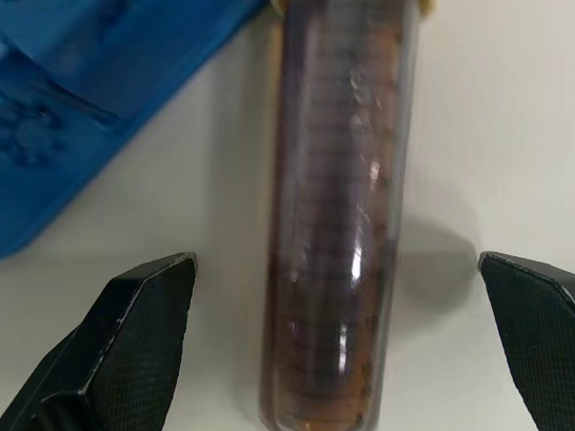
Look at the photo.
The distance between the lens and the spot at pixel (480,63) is 3.9 in.
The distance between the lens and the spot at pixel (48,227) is 4.1 in.
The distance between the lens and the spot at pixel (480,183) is 3.9 in.
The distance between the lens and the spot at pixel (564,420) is 2.7 in.
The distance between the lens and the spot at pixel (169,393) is 3.2 in.
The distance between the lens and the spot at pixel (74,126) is 3.8 in.
